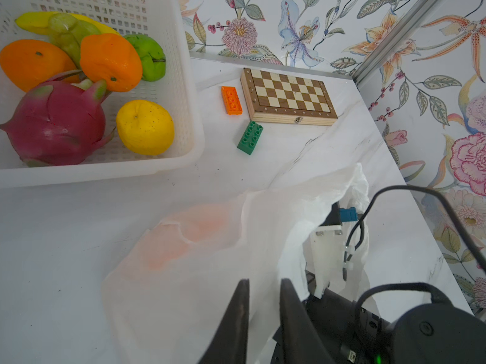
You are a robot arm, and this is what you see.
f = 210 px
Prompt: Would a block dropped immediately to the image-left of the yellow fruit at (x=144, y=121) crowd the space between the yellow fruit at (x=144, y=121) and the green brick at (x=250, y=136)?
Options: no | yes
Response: no

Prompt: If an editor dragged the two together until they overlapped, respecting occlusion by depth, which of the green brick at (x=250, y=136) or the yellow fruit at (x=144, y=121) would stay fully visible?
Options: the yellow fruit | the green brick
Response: the yellow fruit

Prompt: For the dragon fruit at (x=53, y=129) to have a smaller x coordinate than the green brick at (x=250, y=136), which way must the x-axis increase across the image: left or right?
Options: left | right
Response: right

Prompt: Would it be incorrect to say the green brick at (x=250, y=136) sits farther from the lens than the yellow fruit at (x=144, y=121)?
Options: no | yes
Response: no

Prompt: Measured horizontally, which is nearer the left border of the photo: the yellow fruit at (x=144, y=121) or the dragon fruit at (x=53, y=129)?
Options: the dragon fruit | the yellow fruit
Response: the dragon fruit

